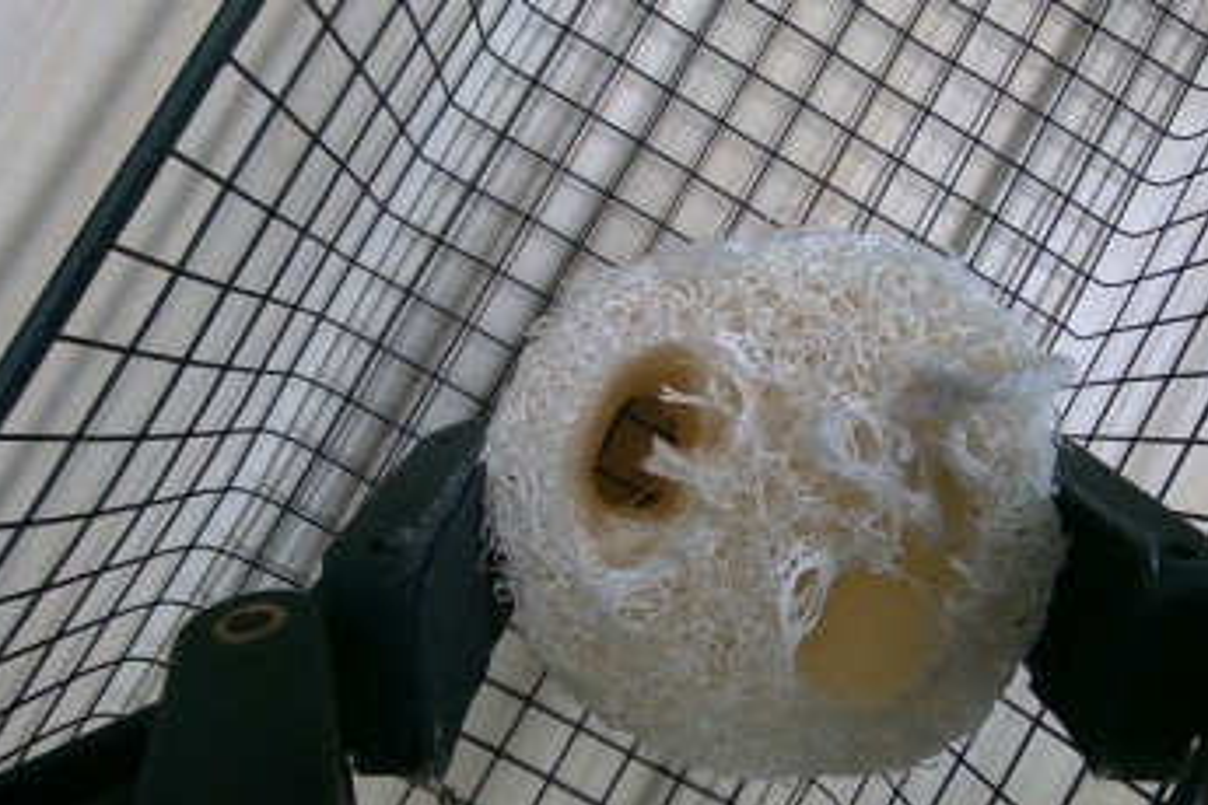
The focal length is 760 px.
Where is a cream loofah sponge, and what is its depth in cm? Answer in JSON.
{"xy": [768, 456], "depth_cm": 7.7}
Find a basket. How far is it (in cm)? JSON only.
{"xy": [407, 159], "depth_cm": 15.8}
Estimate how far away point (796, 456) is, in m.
0.077
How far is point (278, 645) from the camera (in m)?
0.062
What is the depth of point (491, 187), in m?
0.163
